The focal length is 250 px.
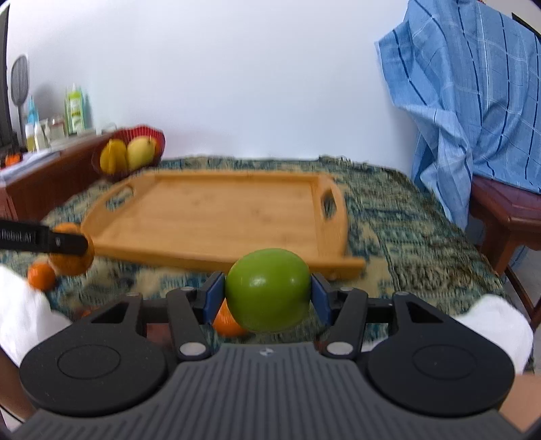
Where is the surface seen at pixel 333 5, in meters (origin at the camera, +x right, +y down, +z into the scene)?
(0.196, -0.629, 0.539)

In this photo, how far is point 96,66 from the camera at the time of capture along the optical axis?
2.211 feet

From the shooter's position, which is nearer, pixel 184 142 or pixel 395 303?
pixel 395 303

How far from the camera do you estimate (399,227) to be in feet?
1.099

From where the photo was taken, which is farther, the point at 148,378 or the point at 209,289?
the point at 209,289

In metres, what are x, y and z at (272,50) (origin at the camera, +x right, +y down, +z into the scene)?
(0.014, -0.492, 0.633)

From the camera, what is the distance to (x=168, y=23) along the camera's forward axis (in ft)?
1.978

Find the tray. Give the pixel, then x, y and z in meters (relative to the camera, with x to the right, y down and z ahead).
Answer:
(223, 210), at (-0.065, -0.009, 0.365)

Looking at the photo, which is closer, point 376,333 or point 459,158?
point 376,333

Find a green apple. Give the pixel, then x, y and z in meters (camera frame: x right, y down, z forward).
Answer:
[267, 287], at (0.000, 0.034, 0.118)

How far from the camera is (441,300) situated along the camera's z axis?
211 mm

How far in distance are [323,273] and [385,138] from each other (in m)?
0.643

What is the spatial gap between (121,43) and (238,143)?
23.72 inches

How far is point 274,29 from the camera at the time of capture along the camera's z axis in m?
0.601

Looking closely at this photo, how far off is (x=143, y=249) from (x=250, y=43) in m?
0.676

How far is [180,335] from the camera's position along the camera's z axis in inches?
2.47

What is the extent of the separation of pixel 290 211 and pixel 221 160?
0.305m

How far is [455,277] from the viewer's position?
239 mm

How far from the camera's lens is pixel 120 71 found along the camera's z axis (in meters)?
0.685
